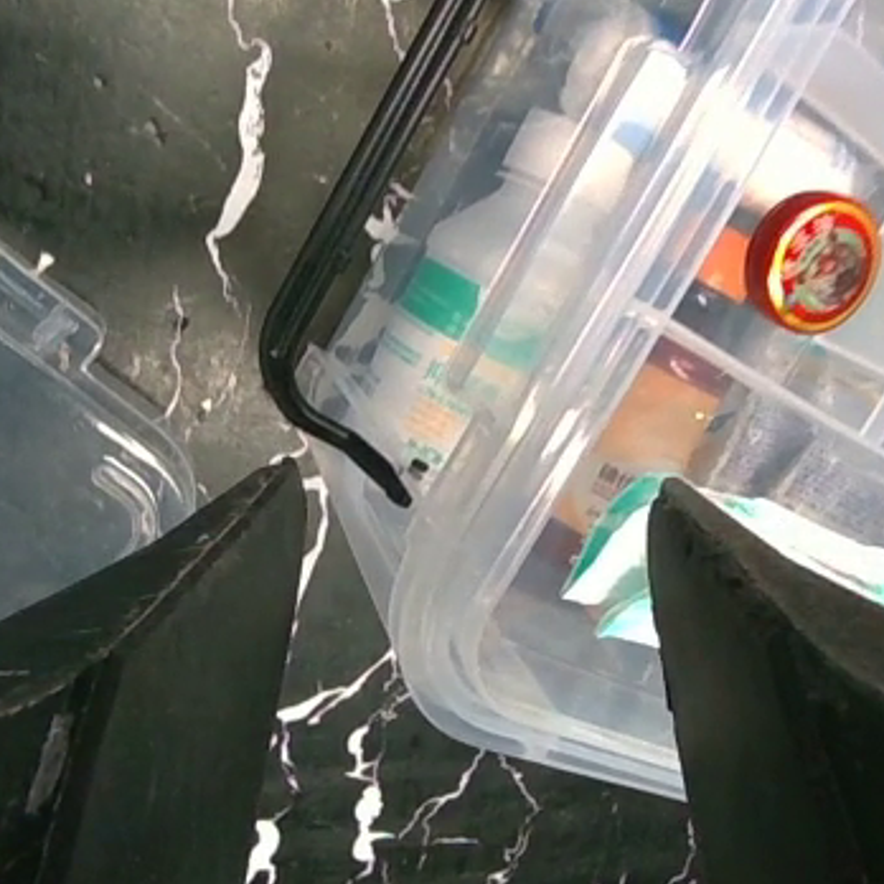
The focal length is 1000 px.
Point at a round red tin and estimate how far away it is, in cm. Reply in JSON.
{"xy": [814, 260], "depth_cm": 17.7}
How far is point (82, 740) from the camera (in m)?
0.07
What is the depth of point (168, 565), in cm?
10.2
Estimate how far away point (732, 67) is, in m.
0.15
